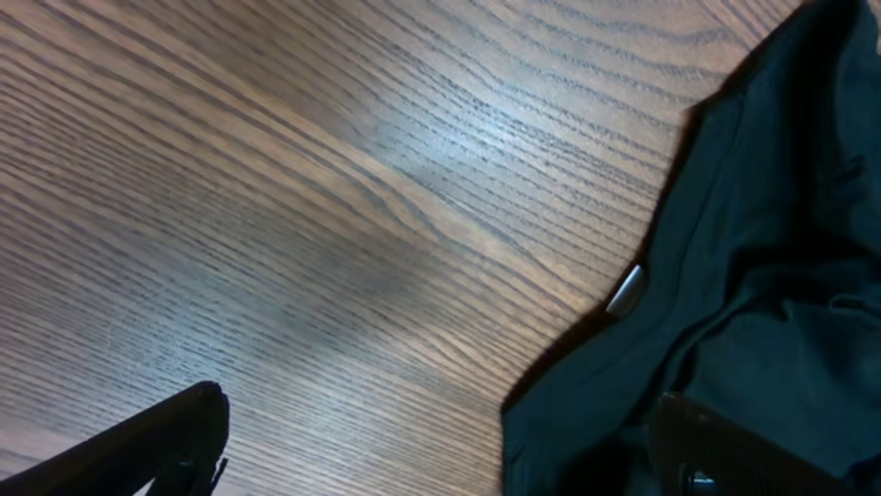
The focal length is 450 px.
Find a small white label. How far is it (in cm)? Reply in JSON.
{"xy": [627, 288], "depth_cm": 21.0}
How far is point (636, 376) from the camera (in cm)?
22.4
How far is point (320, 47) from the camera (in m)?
0.159
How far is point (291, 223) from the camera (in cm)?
17.4
